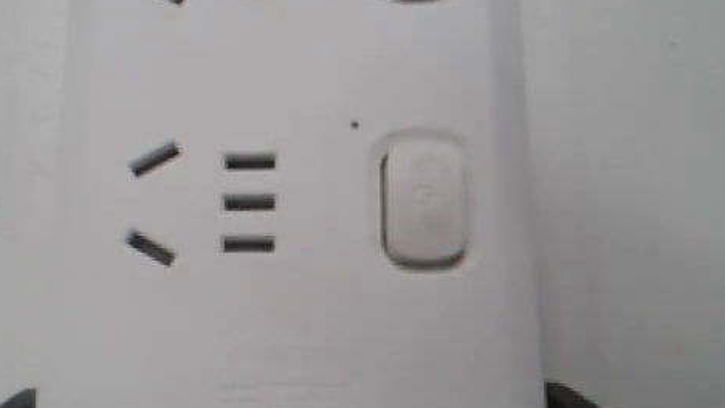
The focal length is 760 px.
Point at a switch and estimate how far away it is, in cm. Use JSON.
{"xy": [423, 196], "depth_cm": 11.0}
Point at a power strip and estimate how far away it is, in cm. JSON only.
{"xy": [293, 382], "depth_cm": 10.5}
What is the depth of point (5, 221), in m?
0.144
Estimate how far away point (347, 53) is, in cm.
11.6
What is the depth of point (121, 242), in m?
0.112
